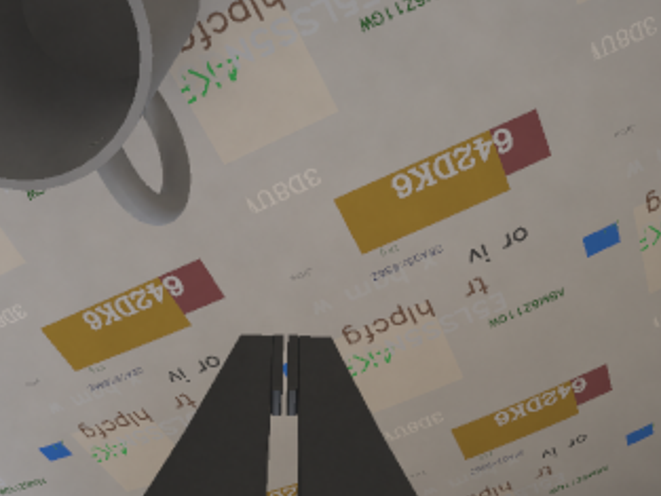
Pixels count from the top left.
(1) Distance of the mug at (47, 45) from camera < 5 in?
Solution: No.
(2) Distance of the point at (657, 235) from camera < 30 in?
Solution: Yes.
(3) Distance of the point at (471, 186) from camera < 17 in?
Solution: Yes.
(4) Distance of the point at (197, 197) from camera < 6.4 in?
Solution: No.
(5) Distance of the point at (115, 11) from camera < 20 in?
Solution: Yes.
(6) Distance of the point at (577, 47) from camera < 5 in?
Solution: No.
